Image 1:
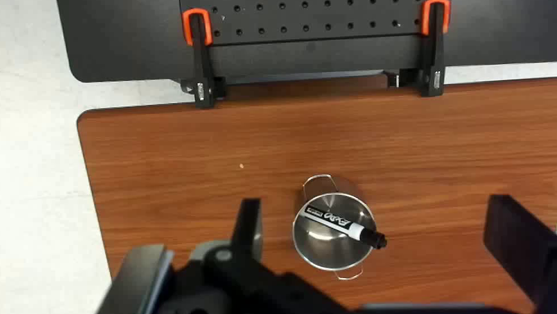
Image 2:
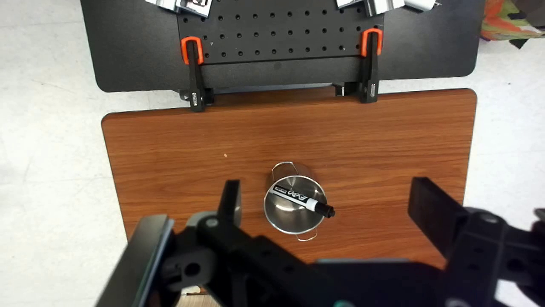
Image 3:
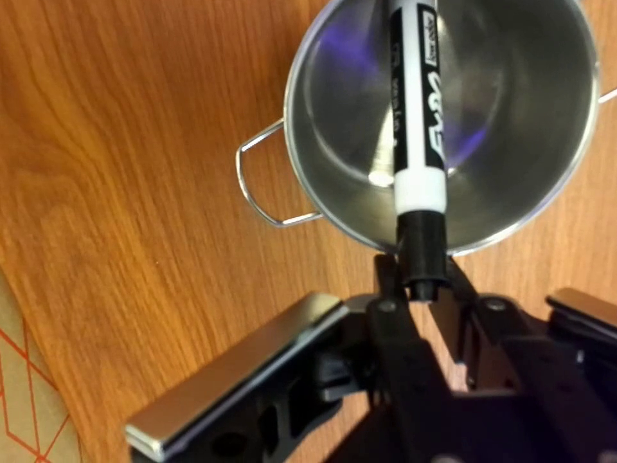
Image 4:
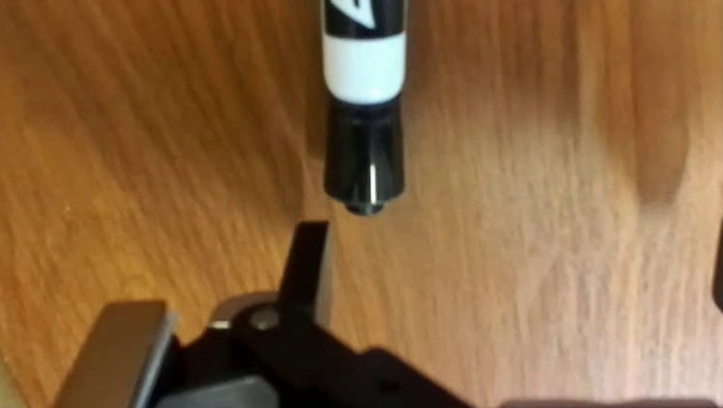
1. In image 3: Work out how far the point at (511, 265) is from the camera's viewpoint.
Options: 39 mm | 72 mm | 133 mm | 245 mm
245 mm
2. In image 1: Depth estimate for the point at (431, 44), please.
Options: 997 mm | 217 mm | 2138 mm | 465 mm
465 mm
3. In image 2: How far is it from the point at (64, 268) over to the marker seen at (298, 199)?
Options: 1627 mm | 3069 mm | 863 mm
1627 mm
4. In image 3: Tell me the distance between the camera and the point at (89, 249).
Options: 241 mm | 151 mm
241 mm
